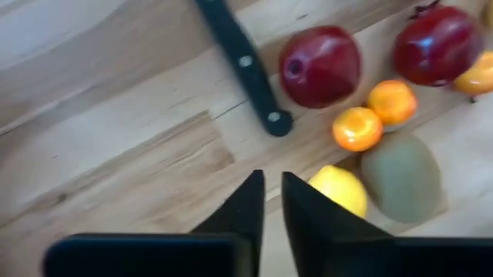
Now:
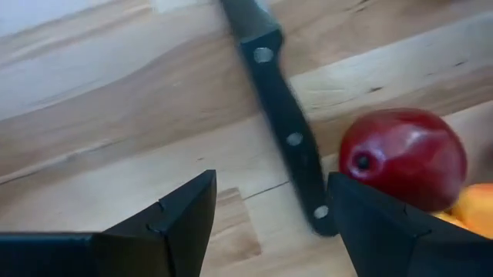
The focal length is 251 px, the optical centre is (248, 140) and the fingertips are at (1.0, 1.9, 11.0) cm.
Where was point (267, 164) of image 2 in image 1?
[228, 86]
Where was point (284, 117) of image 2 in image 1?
[235, 45]
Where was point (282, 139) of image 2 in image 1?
[236, 63]
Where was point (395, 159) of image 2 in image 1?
[314, 60]
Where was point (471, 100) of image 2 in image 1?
[370, 20]
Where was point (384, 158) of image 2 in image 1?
[307, 61]
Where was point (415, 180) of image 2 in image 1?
[328, 74]
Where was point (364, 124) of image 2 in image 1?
[294, 40]
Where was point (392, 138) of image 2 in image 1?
[311, 47]
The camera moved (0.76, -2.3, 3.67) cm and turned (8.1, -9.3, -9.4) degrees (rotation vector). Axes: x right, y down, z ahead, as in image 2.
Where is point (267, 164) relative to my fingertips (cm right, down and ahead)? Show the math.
In image 1: (228, 86)
Lens distortion: small
With the camera's turn undone = (228, 86) rotated by (-8.1, 9.3, 9.4) degrees = (275, 123)
Disparity in y = 123 - 164 = -41 px
Pixels from centre = 123 - 140 = -17 px
Depth = (focal length * move down - pixels from centre * move ahead) / disparity = (251 * (-2.3) - (-17) * 3.67) / (-41) = (-577.3 - (-62.39)) / (-41) = -514.91 / (-41) = 12.6 cm
Right of the camera = (x - centre x) * depth / focal length = (267 - 248) * 12.6 / 251 = 1.0 cm
Down from the camera = (y - centre y) * depth / focal length = (164 - 140) * 12.6 / 251 = 1.2 cm
Offset = (right, down, depth) - fingertips = (1.0, 1.2, 12.6) - (1.0, 1.9, 11.0) = (0.0, -0.7, 1.6) cm
Is that point where the fingertips would close? no
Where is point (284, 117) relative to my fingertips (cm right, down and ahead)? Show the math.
In image 1: (235, 45)
Lens distortion: small
With the camera's turn undone = (235, 45) rotated by (-8.1, 9.3, 9.4) degrees = (288, 85)
Disparity in y = 85 - 117 = -32 px
Pixels from centre = 85 - 140 = -55 px
Depth = (focal length * move down - pixels from centre * move ahead) / disparity = (251 * (-2.3) - (-55) * 3.67) / (-32) = (-577.3 - (-201.85)) / (-32) = -375.45 / (-32) = 11.7 cm
Right of the camera = (x - centre x) * depth / focal length = (284 - 248) * 11.7 / 251 = 1.7 cm
Down from the camera = (y - centre y) * depth / focal length = (117 - 140) * 11.7 / 251 = -1.1 cm
Offset = (right, down, depth) - fingertips = (1.7, -1.1, 11.7) - (1.0, 1.9, 11.0) = (0.7, -3.0, 0.7) cm
Is that point where the fingertips would close? no
